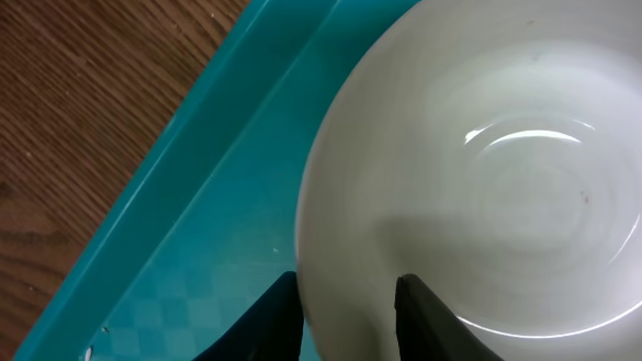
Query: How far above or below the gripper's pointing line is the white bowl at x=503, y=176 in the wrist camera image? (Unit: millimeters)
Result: Up 21 millimeters
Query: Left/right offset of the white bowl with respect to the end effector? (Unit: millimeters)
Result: Right 49 millimeters
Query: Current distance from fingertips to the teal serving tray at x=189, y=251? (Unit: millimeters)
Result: Approximately 72 millimeters
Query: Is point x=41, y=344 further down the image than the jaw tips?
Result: Yes
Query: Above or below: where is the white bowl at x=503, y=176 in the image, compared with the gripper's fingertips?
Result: Above
